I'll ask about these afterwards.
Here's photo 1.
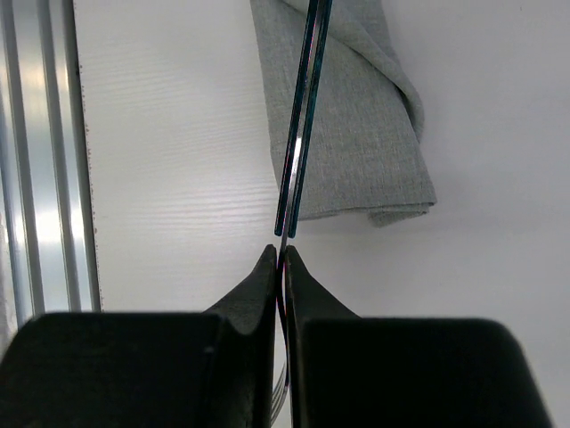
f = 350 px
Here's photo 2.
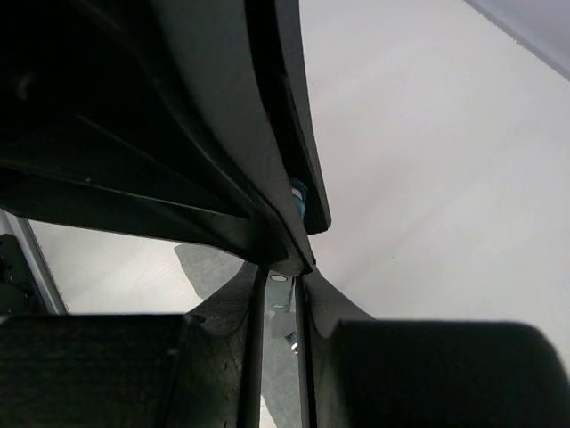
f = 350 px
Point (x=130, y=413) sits 28 mm from the camera.
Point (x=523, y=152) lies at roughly 431 mm from the camera.
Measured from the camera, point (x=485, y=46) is 488 mm away.
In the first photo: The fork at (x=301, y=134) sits 127 mm from the camera.
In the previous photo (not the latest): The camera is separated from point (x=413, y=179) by 236 mm.
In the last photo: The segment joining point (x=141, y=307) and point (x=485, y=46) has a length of 576 mm.
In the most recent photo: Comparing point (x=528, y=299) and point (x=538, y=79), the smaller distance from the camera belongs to point (x=528, y=299).
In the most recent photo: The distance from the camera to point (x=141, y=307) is 412 mm.
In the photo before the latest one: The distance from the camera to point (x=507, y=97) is 274 mm.
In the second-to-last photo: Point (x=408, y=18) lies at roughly 274 mm from the camera.
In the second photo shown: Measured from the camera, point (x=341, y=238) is 416 mm away.
